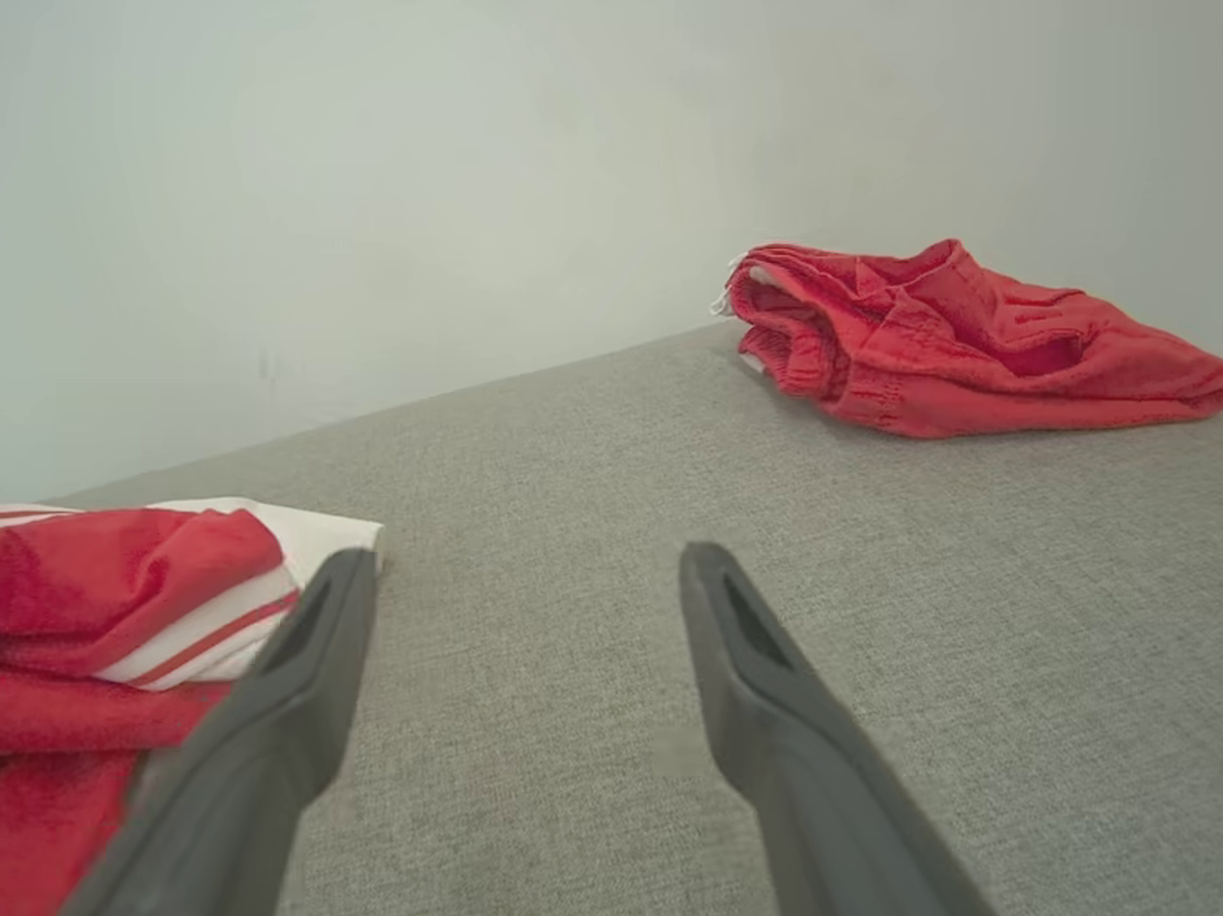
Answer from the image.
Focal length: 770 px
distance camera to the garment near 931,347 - 11.3 inches
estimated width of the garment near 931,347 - 2.3 inches
